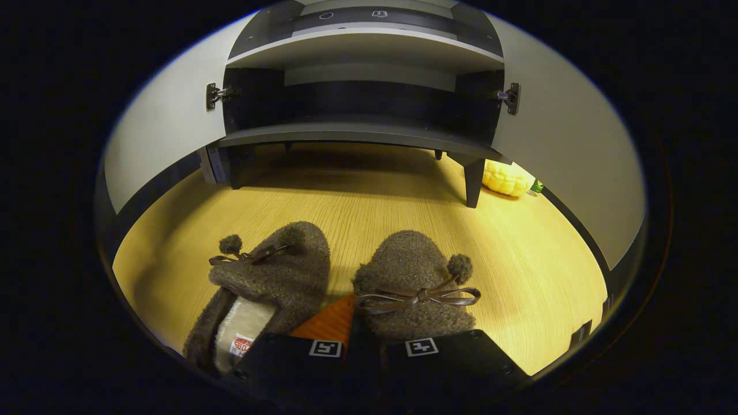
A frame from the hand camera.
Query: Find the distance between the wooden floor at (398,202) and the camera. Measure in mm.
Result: About 302 mm.
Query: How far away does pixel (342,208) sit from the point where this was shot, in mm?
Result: The camera is 278 mm from pixel (342,208).
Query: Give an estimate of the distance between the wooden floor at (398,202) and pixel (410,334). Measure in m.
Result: About 0.242 m, straight-line.
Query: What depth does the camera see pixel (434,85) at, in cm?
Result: Its depth is about 35.3 cm.
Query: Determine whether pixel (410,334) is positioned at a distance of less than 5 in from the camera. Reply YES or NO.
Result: YES
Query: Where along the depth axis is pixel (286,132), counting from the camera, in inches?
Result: About 8.5 in from the camera.
